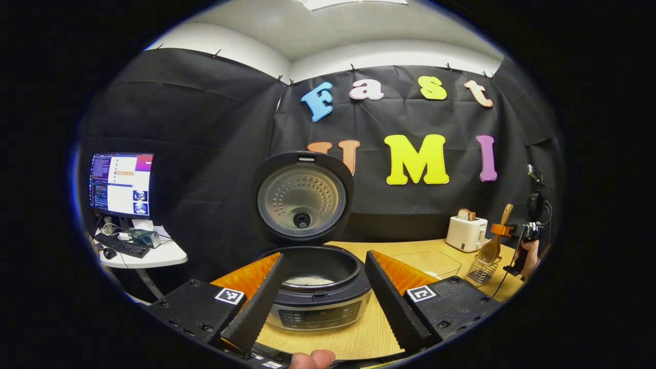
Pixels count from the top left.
[request] Estimate the camera's range to point 418,142. Give it in cm. A rough figure will do.
[reply] 71 centimetres
[request] Which of point 344,93 and point 398,244 is at the front, depth-wise?
[reply] point 398,244
[request] What depth would a depth sensor at the camera report for point 295,141? Give it in cm. A rough figure will do.
[reply] 95 centimetres
